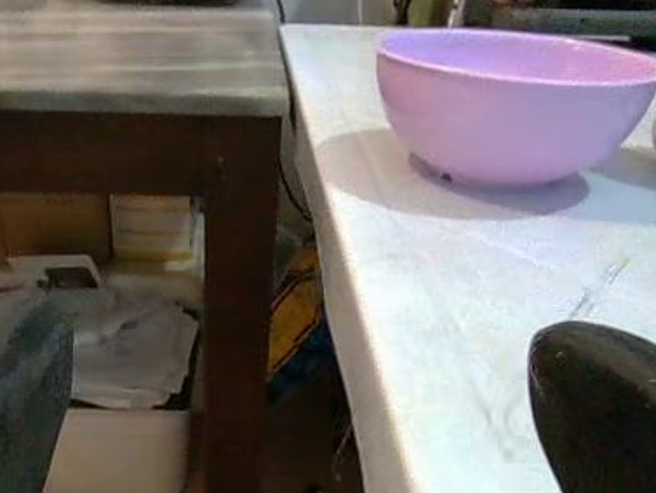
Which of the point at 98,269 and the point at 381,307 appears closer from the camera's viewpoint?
the point at 381,307

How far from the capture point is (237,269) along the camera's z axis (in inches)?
24.81

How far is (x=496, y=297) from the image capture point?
28.0cm

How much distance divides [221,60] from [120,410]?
1.753 ft

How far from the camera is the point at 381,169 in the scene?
40.5cm

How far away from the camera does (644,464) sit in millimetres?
78

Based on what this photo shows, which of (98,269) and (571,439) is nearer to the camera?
(571,439)

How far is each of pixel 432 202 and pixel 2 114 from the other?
0.349 meters

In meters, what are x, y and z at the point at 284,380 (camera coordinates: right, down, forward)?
(-0.065, 0.200, 1.040)

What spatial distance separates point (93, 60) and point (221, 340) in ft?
0.914

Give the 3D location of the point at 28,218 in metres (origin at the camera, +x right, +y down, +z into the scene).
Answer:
(-0.466, -0.044, 1.062)

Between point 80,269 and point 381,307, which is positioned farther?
point 80,269

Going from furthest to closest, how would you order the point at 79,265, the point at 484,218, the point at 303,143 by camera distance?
the point at 79,265
the point at 303,143
the point at 484,218

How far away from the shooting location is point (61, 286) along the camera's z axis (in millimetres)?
1065

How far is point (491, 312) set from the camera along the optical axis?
10.57 inches

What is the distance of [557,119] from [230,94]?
0.273m

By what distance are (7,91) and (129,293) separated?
0.601 metres

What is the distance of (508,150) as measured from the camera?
348mm

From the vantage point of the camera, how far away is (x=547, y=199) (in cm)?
37.8

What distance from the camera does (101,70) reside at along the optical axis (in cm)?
56.4

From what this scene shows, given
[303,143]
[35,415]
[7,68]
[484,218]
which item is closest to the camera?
[35,415]

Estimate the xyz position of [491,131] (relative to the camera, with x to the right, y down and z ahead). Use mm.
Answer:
(75, -53, 342)

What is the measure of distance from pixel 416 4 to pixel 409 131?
0.763 m
